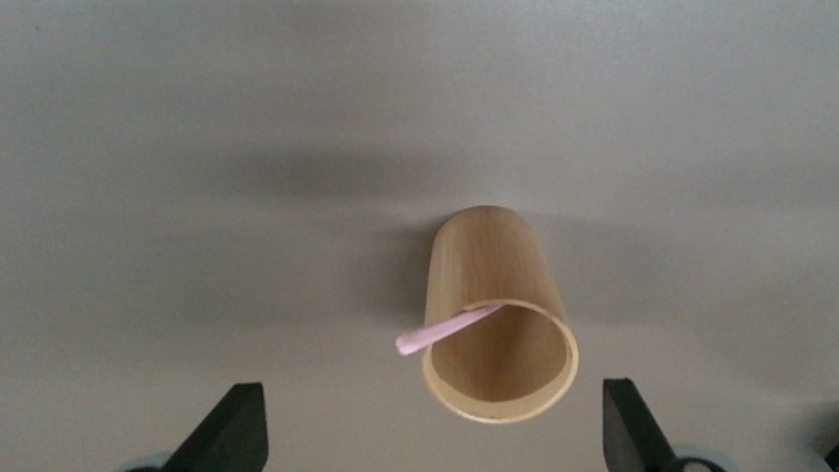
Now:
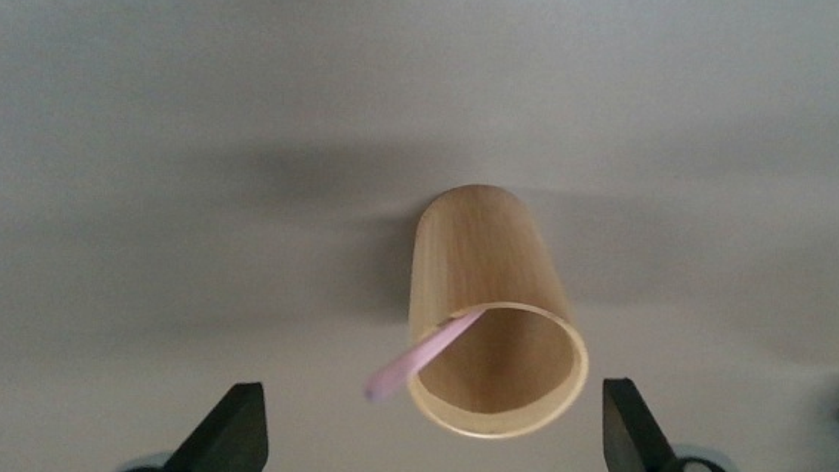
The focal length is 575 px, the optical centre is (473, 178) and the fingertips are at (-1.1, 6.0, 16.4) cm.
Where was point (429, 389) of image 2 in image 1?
[439, 375]
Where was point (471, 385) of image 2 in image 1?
[475, 376]
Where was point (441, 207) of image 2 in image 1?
[457, 223]
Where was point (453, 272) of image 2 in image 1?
[466, 273]
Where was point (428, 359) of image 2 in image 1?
[443, 337]
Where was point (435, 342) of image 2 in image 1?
[450, 324]
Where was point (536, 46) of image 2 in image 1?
[548, 88]
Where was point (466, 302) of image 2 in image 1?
[477, 298]
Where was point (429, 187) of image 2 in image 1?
[446, 206]
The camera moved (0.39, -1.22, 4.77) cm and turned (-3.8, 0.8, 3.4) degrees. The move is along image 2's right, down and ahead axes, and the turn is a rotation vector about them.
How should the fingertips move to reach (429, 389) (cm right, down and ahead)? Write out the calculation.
Match in image 1: (439, 375)
Lens distortion: small
Corrected for the turn = (439, 375) rotated by (3.8, -0.8, -3.4) degrees = (442, 335)
Shift in y = 335 − 389 = -54 px
Pixels from centre = 335 − 178 = 157 px
Depth = (focal length × move down − pixels from centre × move ahead) / shift = (575 × (-1.22) − 157 × 4.77) / (-54) = (-701.5 − 748.89) / (-54) = -1450.39 / (-54) = 26.9 cm
Right of the camera = (x − centre x) × depth / focal length = (429 − 473) × 26.9 / 575 = -2.1 cm
Down from the camera = (y − centre y) × depth / focal length = (389 − 178) × 26.9 / 575 = 9.9 cm
From the fingertips = (right, down, depth) − fingertips = (-2.1, 9.9, 26.9) − (-1.1, 6.0, 16.4) = (-1.0, 3.9, 10.5) cm
Is that point where the fingertips would close? no
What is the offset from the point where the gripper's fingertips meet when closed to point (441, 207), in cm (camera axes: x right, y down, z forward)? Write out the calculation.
Match in image 1: (457, 223)
Lens distortion: small
Corrected for the turn = (457, 223) rotated by (3.8, -0.8, -3.4) degrees = (451, 186)
Shift in y = 186 − 207 = -21 px
Pixels from centre = 186 − 178 = 8 px
Depth = (focal length × move down − pixels from centre × move ahead) / shift = (575 × (-1.22) − 8 × 4.77) / (-21) = (-701.5 − 38.16) / (-21) = -739.66 / (-21) = 35.2 cm
Right of the camera = (x − centre x) × depth / focal length = (441 − 473) × 35.2 / 575 = -2.0 cm
Down from the camera = (y − centre y) × depth / focal length = (207 − 178) × 35.2 / 575 = 1.8 cm
From the fingertips = (right, down, depth) − fingertips = (-2.0, 1.8, 35.2) − (-1.1, 6.0, 16.4) = (-0.9, -4.2, 18.8) cm
Is that point where the fingertips would close? no
